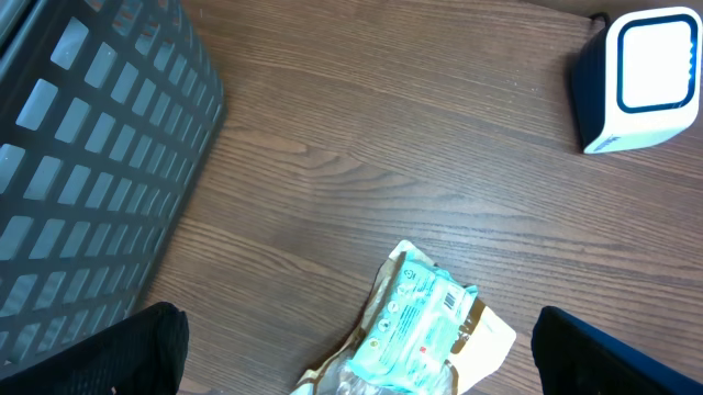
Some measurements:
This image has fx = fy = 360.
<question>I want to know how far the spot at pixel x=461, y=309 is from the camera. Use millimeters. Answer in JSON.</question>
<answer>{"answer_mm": 350}</answer>
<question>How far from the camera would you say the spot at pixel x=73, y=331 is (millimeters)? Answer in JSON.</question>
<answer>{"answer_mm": 274}</answer>
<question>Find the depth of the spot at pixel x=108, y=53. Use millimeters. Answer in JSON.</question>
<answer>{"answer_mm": 208}</answer>
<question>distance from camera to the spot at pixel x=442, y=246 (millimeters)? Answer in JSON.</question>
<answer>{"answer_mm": 392}</answer>
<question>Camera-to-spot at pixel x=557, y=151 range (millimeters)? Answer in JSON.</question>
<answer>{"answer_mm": 402}</answer>
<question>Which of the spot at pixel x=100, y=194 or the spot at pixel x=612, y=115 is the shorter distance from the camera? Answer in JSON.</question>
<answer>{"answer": "spot at pixel x=100, y=194"}</answer>
